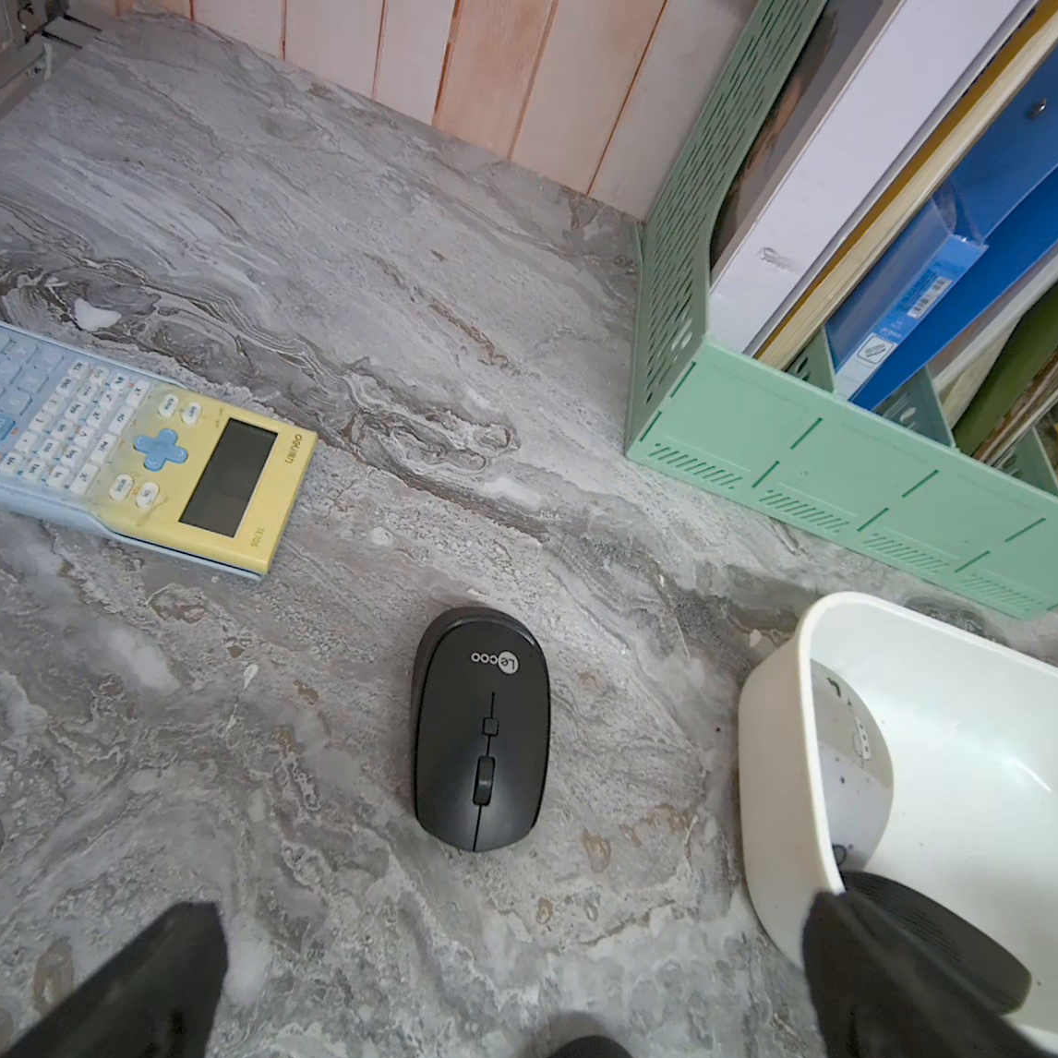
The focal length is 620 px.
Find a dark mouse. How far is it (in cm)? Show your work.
Position in the image: (483, 667)
Endpoints: (414, 728), (549, 728)
Span in the image = 549 − 414 = 135 px
True span ≈ 5.5 cm
Depth = focal length × true span ÷ span in the image = 620 × 5.5 ÷ 135 = 25.3 cm
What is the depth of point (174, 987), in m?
0.08
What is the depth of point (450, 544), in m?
0.32
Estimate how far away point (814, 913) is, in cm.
9.1
